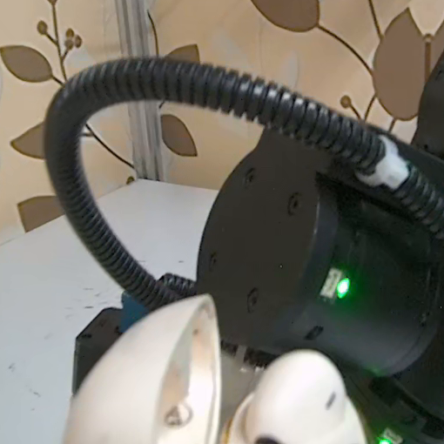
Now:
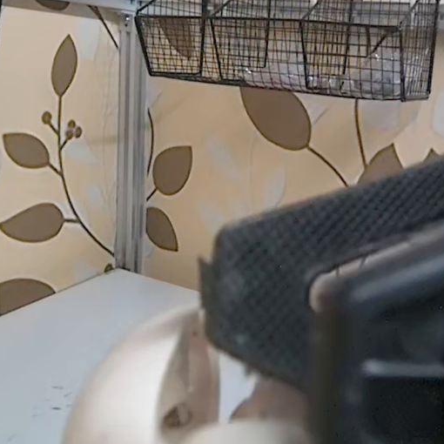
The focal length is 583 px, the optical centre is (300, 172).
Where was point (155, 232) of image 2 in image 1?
[172, 140]
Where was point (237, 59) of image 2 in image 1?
out of view
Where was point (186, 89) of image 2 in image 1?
out of view
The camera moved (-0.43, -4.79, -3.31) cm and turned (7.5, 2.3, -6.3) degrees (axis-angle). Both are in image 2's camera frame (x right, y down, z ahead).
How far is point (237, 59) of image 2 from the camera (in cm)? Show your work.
In image 1: out of view, so can't triangulate
Depth by eye ~ 81.9 cm
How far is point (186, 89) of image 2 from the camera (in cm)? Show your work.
In image 1: out of view, so can't triangulate
Depth by eye ~ 95.3 cm
